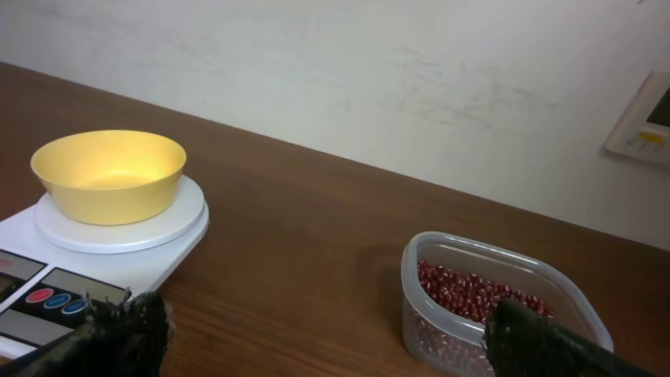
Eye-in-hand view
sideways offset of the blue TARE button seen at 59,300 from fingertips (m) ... left: 0.200
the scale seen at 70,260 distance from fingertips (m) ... 0.279
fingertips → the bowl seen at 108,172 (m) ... 0.350
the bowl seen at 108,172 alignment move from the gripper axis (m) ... left: 0.235, down: 0.059
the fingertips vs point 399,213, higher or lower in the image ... lower
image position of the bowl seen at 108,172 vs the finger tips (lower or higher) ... higher
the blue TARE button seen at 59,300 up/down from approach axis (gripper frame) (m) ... down: 0.105
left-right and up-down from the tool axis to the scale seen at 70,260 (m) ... left: 0.214, down: 0.096
